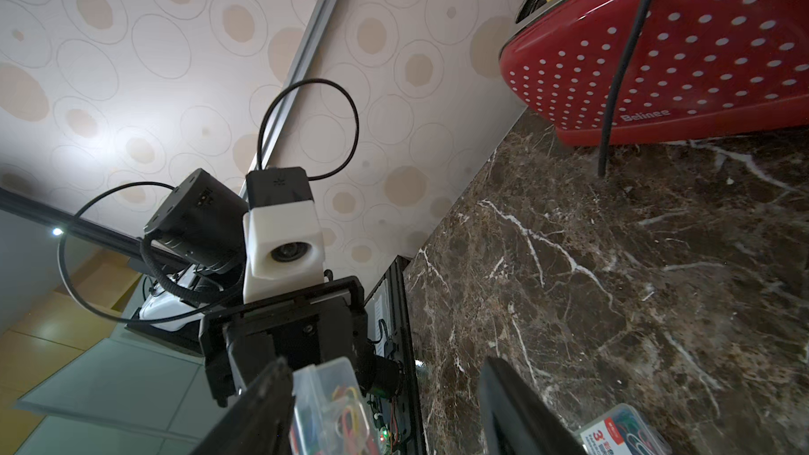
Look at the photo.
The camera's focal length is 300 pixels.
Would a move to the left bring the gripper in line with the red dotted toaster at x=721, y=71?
No
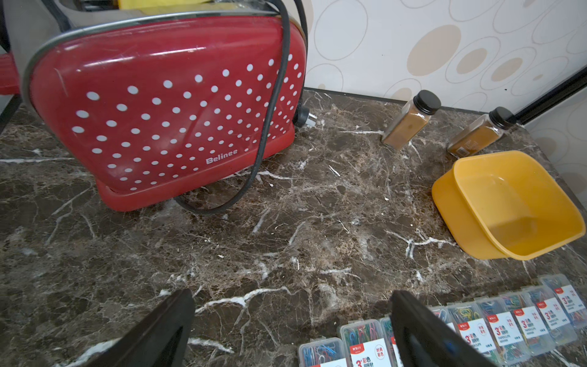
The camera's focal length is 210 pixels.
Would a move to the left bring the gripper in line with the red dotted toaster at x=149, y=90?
Yes
